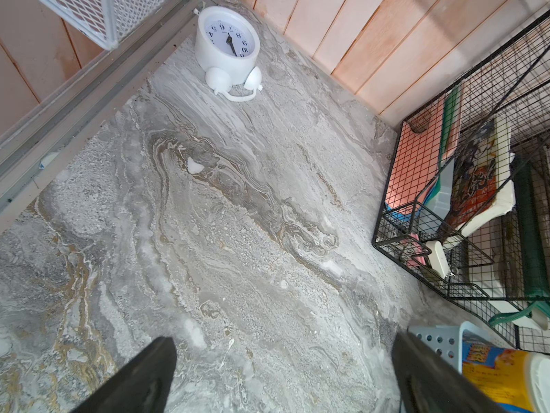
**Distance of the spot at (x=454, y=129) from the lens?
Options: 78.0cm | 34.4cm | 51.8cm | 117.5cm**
34.4cm

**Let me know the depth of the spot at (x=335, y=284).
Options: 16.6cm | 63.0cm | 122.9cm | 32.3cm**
32.3cm

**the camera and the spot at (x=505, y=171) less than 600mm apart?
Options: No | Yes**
Yes

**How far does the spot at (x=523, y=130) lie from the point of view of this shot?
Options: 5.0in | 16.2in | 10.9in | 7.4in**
16.2in

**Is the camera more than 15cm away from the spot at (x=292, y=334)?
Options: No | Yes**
Yes

